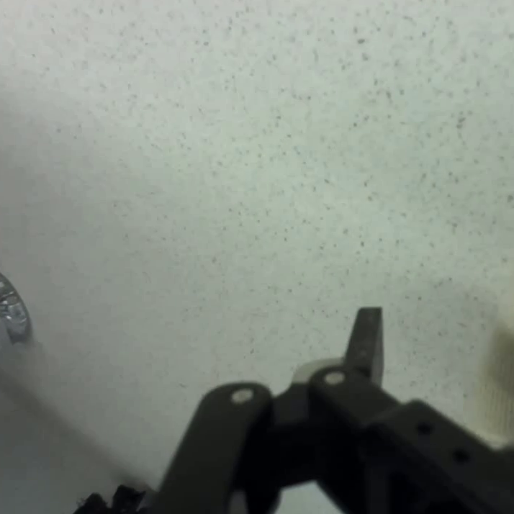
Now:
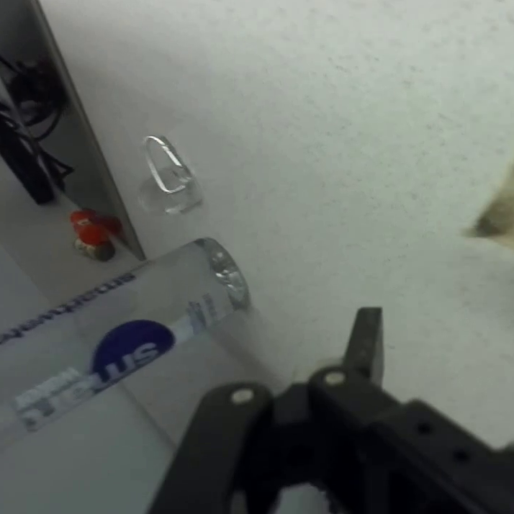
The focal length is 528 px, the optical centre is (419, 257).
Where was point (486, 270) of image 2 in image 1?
[271, 324]
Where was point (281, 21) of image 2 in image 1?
[97, 89]
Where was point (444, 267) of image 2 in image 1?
[236, 318]
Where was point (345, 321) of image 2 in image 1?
[140, 359]
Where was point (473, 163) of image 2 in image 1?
[262, 239]
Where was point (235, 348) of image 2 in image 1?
[7, 382]
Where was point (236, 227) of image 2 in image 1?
[24, 259]
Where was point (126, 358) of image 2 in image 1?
out of view
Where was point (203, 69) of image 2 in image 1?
[4, 105]
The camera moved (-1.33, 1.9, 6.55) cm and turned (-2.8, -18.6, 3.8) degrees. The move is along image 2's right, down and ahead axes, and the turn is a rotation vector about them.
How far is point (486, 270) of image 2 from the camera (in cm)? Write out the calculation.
In image 1: (271, 324)
Lens distortion: small
With the camera's turn undone = (271, 324) rotated by (2.8, 18.6, -3.8) degrees = (450, 300)
Shift in x = 450 - 486 = -36 px
Pixels from centre = 450 - 419 = 31 px
Depth = (focal length * move right - pixels from centre * move ahead) / shift = (528 * (-1.33) - 31 * 6.55) / (-36) = (-702.24 - 203.05) / (-36) = -905.29 / (-36) = 25.1 cm
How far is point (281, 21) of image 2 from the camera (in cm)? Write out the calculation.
In image 1: (97, 89)
Lens distortion: small
With the camera's turn undone = (97, 89) rotated by (2.8, 18.6, -3.8) degrees = (287, 98)
Shift in y = 98 - 21 = 77 px
Pixels from centre = 98 - 257 = -159 px
Depth = (focal length * move down - pixels from centre * move ahead) / shift = (528 * 1.9 - (-159) * 6.55) / 77 = (1003.2 - (-1041.45)) / 77 = 2044.65 / 77 = 26.6 cm
